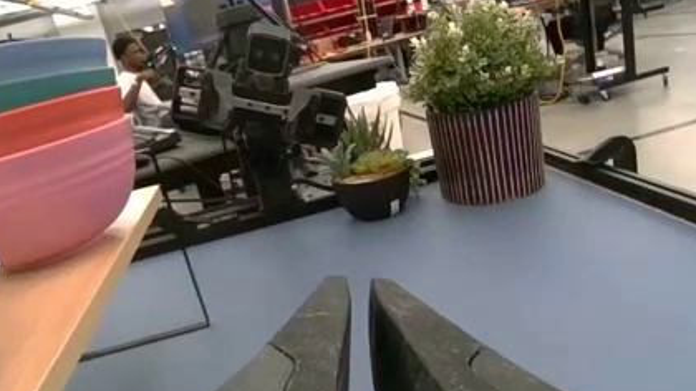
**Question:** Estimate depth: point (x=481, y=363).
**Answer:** 69 mm.

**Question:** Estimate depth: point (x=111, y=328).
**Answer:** 558 mm.

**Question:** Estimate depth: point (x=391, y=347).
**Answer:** 79 mm.

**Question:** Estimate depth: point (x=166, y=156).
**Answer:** 1173 mm.

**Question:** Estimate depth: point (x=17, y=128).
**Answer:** 377 mm.

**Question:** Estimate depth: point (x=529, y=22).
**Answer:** 615 mm.

